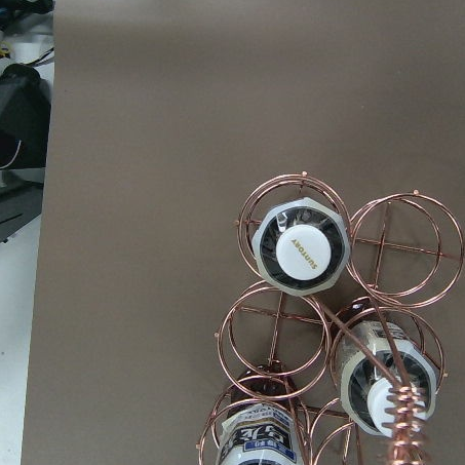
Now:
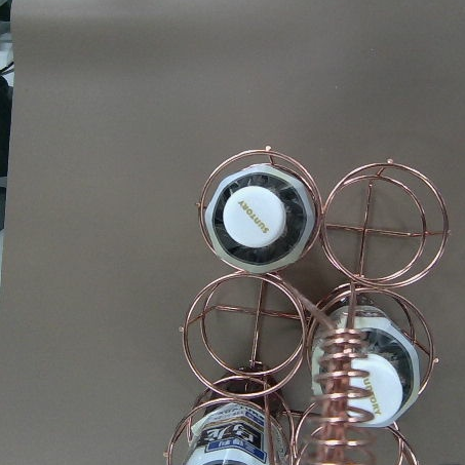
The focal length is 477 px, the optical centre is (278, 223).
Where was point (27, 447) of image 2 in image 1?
[56, 427]
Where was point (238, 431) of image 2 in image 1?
[270, 432]
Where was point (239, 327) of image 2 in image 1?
[259, 327]
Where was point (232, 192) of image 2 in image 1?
[281, 225]
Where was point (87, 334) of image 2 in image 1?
[117, 326]
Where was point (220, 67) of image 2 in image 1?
[253, 80]
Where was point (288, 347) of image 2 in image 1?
[306, 349]
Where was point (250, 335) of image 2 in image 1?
[269, 334]
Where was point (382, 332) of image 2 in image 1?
[407, 355]
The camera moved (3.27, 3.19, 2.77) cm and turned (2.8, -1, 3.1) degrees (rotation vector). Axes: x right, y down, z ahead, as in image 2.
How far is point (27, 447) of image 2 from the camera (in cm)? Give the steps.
Match in image 1: (56, 427)
Lens distortion: small
Without the rotation = (56, 427) rotated by (-2.8, 1, -3.1) degrees = (73, 465)
Parallax in x = 73 - 27 = 46 px
Pixels from centre = 73 - 278 = -205 px
Depth = (focal length × move right - pixels from centre × move ahead) / parallax = (477 × 3.27 - (-205) × 2.77) / 46 = (1559.79 - (-567.85)) / 46 = 2127.64 / 46 = 46.3 cm
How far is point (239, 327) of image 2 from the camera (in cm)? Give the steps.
Match in image 1: (259, 327)
Lens distortion: small
Without the rotation = (259, 327) rotated by (-2.8, 1, -3.1) degrees = (274, 352)
Parallax in x = 274 - 239 = 35 px
Pixels from centre = 274 - 278 = -4 px
Depth = (focal length × move right - pixels from centre × move ahead) / parallax = (477 × 3.27 - (-4) × 2.77) / 35 = (1559.79 - (-11.08)) / 35 = 1570.87 / 35 = 44.9 cm
